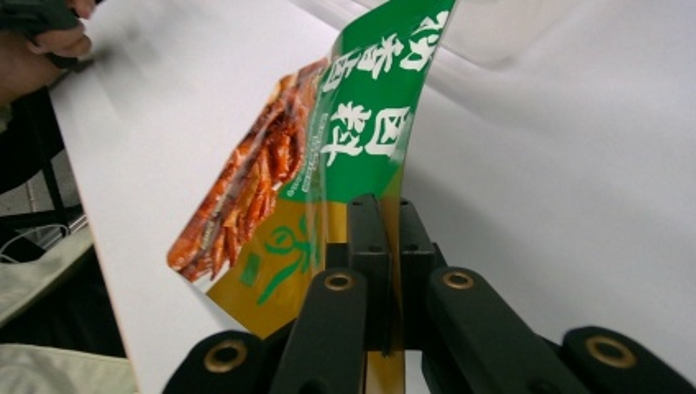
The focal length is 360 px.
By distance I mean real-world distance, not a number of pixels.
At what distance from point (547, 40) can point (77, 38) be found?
41.9 cm

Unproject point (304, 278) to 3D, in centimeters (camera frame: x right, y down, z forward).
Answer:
(-2.3, 4.3, 19.0)

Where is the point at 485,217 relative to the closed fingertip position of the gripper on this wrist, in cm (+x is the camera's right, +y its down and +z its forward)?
(6.3, 0.4, 7.5)

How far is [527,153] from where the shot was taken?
0.644 feet

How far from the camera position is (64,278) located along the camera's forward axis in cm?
29.0

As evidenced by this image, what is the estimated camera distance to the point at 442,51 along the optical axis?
24.7 centimetres

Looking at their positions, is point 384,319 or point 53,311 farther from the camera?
point 53,311

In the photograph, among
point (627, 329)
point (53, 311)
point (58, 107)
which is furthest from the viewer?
point (58, 107)

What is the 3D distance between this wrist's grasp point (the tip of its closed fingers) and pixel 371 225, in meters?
0.023

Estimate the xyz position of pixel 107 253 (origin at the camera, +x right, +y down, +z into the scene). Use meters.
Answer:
(-0.172, 0.041, 0.254)

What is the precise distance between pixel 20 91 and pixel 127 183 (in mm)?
201

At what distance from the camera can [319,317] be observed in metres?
0.060

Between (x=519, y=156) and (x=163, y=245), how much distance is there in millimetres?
232

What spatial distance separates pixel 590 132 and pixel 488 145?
52mm

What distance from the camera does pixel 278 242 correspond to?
20.2cm

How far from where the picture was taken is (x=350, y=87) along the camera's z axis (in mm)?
135

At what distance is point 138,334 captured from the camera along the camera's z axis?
0.706ft

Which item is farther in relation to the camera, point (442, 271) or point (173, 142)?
point (173, 142)

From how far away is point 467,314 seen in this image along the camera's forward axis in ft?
0.200

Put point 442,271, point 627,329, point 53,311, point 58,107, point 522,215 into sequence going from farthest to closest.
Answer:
point 58,107
point 53,311
point 522,215
point 627,329
point 442,271

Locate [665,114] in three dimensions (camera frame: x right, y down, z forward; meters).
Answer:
(0.164, -0.043, 0.183)

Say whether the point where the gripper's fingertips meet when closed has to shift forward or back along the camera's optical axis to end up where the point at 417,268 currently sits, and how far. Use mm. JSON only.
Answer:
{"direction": "back", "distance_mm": 35}

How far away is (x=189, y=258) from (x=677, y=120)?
11.00 inches

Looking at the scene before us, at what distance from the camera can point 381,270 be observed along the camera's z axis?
0.077 meters

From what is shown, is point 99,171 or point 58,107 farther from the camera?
point 58,107

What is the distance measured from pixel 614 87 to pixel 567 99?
24 millimetres

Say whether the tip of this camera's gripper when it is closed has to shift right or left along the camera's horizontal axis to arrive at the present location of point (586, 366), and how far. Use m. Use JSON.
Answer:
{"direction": "right", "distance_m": 0.026}
